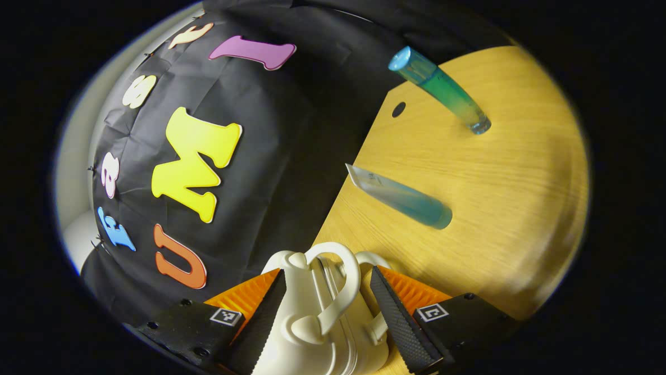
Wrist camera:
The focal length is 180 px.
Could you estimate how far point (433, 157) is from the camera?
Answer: approximately 21.5 centimeters
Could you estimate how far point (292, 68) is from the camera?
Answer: approximately 42.6 centimeters
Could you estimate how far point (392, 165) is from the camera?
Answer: approximately 31.3 centimeters
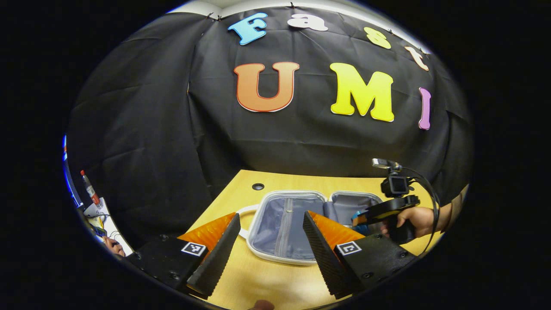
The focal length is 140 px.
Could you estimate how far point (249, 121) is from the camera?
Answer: approximately 58.2 centimeters
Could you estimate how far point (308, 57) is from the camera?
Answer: approximately 44.6 centimeters
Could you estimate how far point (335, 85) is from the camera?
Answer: approximately 46.7 centimeters
